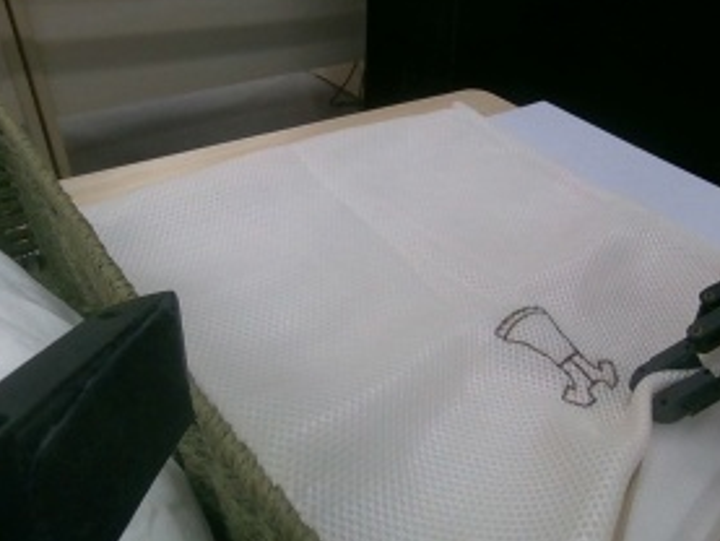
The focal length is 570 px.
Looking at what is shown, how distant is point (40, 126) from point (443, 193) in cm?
128.4

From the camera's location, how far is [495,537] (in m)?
0.245

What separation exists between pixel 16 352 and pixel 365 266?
23.0cm

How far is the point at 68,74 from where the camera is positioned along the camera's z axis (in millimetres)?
1377

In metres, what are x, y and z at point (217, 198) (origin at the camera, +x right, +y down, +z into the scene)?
(-0.104, -0.052, 0.423)

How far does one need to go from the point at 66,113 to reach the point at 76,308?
1326mm

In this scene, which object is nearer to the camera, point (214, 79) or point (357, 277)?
point (357, 277)

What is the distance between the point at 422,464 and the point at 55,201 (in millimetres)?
191

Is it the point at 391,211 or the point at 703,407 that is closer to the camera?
the point at 703,407

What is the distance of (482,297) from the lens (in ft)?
1.187

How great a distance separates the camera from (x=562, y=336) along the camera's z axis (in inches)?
13.38

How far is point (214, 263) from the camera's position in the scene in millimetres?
367

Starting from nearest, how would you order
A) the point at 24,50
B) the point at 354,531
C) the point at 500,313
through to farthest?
the point at 354,531 < the point at 500,313 < the point at 24,50

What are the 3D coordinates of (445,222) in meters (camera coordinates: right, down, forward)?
(0.065, -0.036, 0.424)

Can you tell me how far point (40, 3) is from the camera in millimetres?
1263

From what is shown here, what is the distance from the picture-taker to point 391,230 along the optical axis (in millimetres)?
411

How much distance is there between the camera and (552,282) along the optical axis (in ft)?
1.244

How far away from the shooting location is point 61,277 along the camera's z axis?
1.008ft

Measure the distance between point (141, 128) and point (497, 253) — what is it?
1.516 m

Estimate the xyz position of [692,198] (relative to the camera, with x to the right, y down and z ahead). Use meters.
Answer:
(0.300, -0.065, 0.486)

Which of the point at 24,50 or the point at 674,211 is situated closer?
the point at 674,211

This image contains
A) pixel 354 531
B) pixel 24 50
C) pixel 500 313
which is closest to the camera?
pixel 354 531

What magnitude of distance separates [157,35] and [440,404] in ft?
4.722
